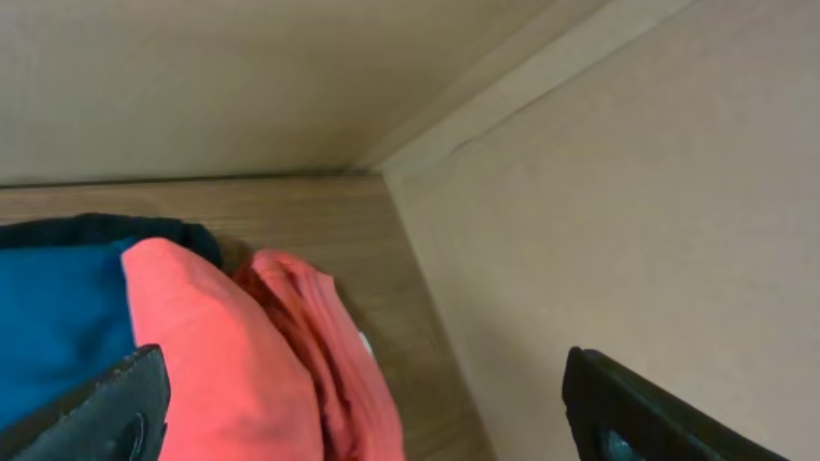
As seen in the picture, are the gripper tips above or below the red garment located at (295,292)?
below
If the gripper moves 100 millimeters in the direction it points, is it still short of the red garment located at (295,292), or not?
yes
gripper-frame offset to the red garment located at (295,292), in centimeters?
left: 6.3, down: 14.5, forward: 22.4
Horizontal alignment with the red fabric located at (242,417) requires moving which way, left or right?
left
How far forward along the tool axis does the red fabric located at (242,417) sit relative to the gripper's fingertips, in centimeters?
7.7
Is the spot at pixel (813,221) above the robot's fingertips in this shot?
yes
